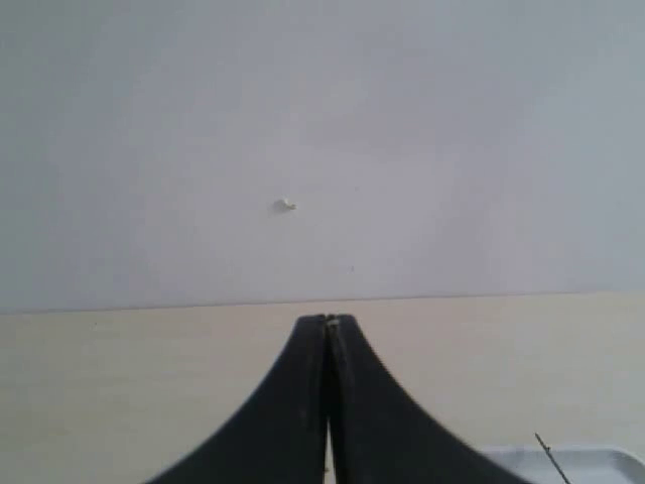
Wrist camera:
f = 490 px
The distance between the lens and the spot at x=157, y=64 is 16.3 in.
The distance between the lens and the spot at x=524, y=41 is 19.3 in.
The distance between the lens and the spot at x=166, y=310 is 20.7 in.
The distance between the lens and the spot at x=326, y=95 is 18.3 in.
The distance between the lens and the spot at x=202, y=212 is 19.3 in.
